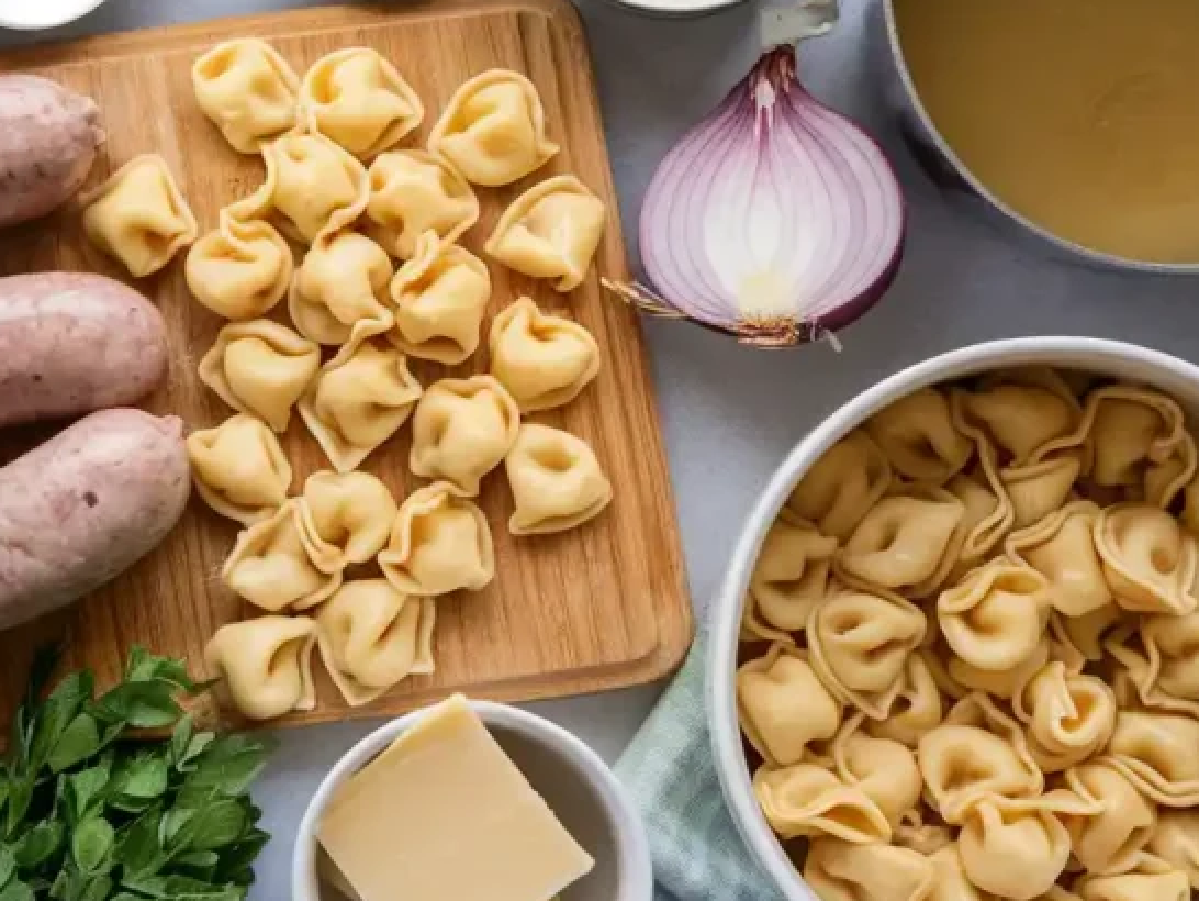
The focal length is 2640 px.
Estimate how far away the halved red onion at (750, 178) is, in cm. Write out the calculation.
Edges: (848, 117), (655, 314)
Physical size ≈ 7.3 cm
Apparent size = √((848 − 655)² + (314 − 117)²) = 276 px
Depth = focal length × physical size / apparent size = 2640 × 7.3 / 276 = 69.8 cm
